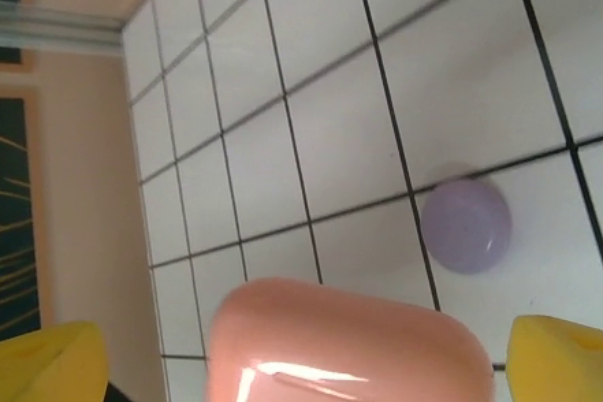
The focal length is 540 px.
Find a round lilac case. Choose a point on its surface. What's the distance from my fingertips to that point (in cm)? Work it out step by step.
Where the fingertips would meet: at (305, 347), depth ≈ 9.3 cm
Round lilac case: at (466, 223), depth ≈ 27.4 cm
Ahead = object depth − fingertip depth = 27.4 − 9.3 = 18.1 cm
Right of the fingertips ≈ 8.6 cm
Down from the fingertips ≈ 0.4 cm
Straight-line distance = √(ahead² + right² + down²) = √(18.1² + 8.6² + 0.4²) = 20.0 cm
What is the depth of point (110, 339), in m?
0.644
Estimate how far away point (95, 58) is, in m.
0.735
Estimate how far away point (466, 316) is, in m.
0.296
